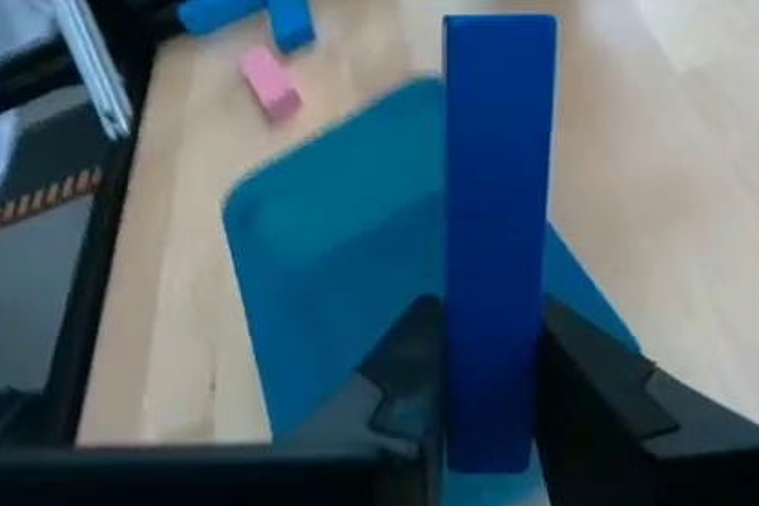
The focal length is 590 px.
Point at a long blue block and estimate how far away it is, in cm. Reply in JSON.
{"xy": [499, 46], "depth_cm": 7.2}
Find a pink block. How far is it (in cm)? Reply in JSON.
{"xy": [267, 79], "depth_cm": 41.9}
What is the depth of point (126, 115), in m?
0.48
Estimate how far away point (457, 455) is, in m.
0.09
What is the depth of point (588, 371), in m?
0.07
